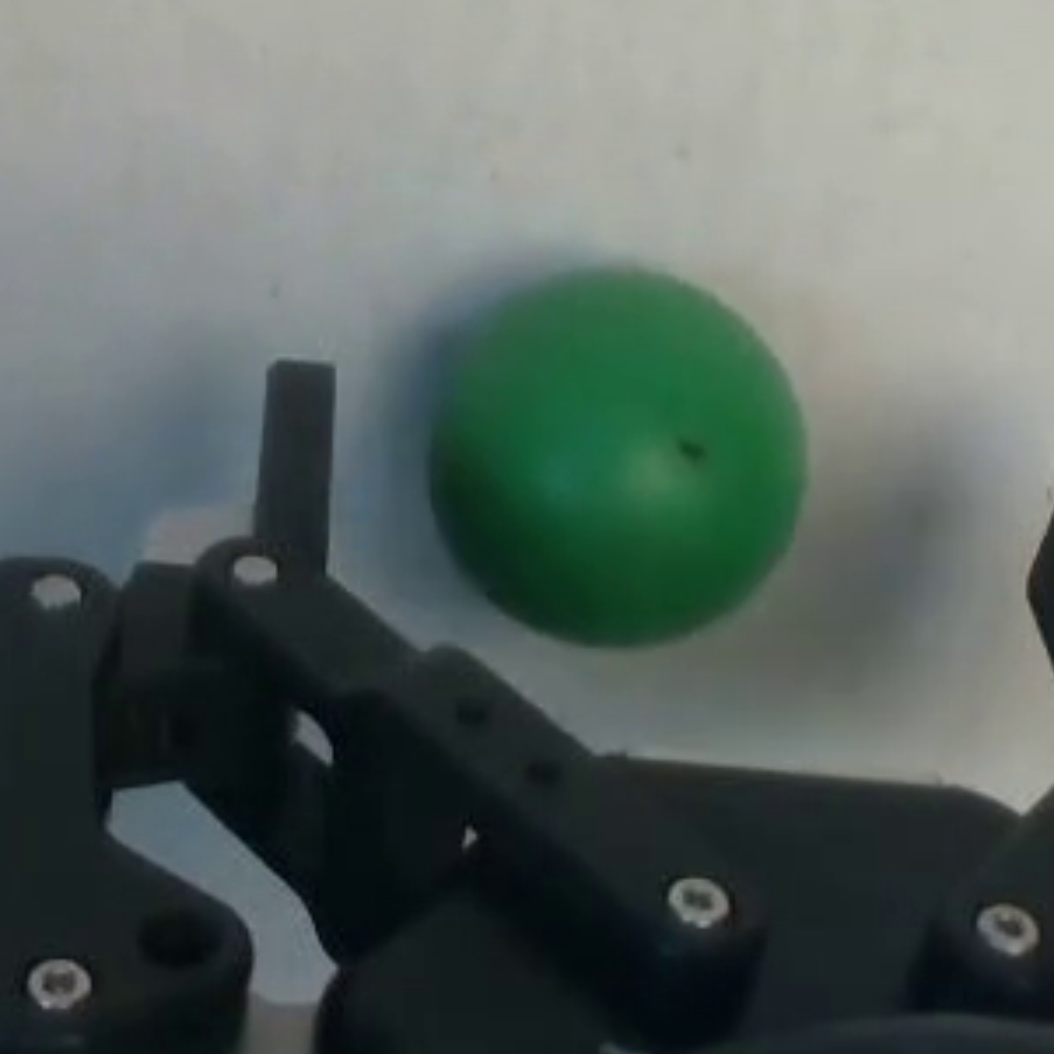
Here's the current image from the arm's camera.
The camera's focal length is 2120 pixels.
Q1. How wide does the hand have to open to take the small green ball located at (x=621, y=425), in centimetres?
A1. 4.1 centimetres

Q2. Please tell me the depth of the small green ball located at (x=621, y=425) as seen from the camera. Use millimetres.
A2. 227 millimetres

